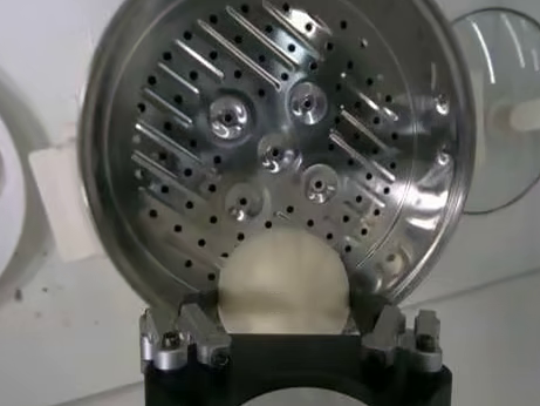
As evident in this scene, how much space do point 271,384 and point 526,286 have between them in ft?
2.12

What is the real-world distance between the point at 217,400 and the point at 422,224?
0.27 meters

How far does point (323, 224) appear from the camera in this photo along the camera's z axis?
37.3 cm

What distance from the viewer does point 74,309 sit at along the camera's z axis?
0.46m

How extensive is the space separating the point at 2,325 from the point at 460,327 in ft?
1.94

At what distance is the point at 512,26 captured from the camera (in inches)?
22.19

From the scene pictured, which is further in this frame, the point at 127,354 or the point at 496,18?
the point at 496,18

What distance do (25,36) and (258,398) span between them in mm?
445

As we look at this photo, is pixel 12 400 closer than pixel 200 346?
No

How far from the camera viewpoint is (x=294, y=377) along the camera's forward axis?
13.9cm

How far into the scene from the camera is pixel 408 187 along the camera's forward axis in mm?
382

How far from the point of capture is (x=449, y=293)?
24.21 inches

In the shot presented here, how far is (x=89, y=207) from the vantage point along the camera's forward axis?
0.25m

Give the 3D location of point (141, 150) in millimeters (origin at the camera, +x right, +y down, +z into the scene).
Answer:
(-106, -43, 319)

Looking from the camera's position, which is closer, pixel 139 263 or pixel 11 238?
pixel 139 263

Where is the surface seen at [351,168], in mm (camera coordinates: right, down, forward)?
(78, -33, 370)

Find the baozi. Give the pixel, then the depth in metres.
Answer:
[282, 288], 0.230 metres

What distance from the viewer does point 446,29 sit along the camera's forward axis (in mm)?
293

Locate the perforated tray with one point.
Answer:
(275, 141)
